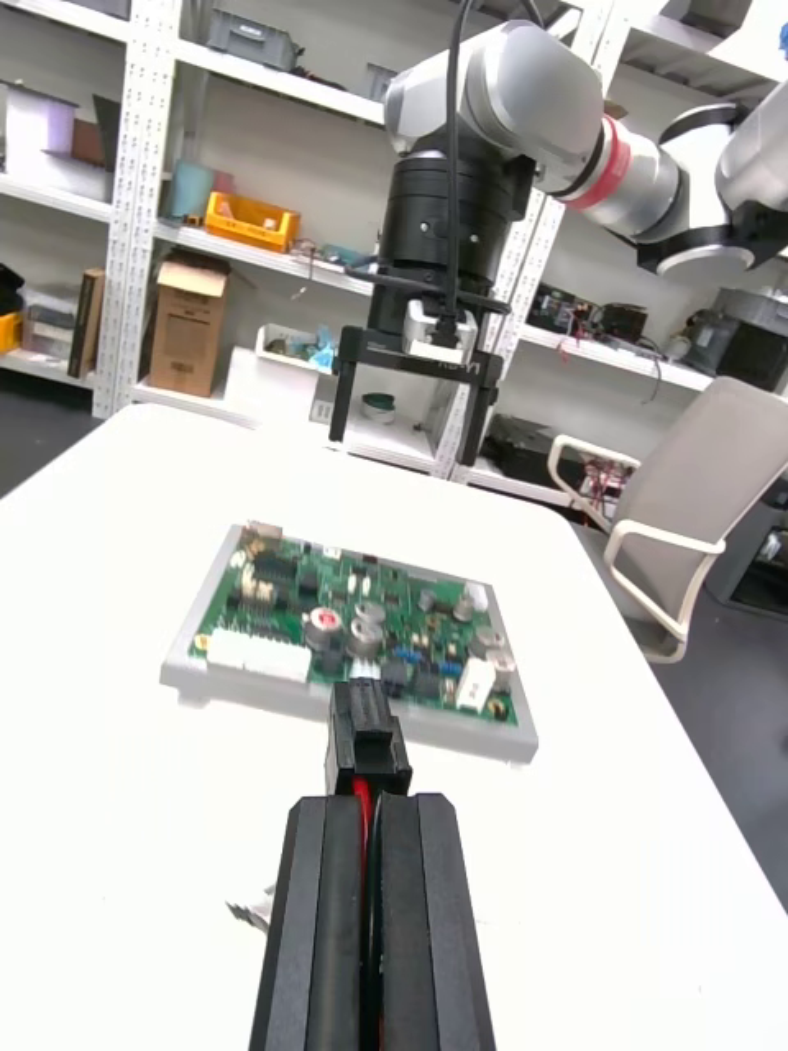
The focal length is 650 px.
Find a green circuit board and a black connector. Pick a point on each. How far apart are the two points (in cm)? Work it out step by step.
Green circuit board: pixel (419, 641), depth ≈ 39.8 cm
Black connector: pixel (378, 739), depth ≈ 11.6 cm
Gap in the image plane ≈ 4.0 cm
Depth gap = 39.8 − 11.6 = 28.2 cm
Straight-line distance = √(gap in the image plane² + depth gap²) = √(4.0² + 28.2²) = 28.5 cm
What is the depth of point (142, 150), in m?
2.21
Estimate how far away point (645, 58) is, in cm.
232.8
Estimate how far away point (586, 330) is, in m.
2.71
